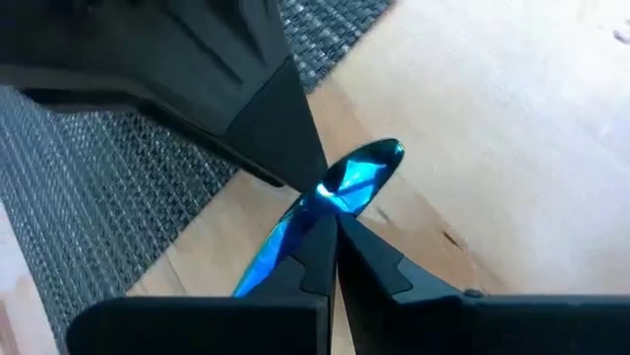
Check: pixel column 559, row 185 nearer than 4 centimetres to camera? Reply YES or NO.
NO
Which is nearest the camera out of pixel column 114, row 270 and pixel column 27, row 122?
Pixel column 114, row 270
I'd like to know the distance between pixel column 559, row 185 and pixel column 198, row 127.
Roughly 9.7 centimetres
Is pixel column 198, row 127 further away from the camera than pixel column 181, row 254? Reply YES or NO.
NO
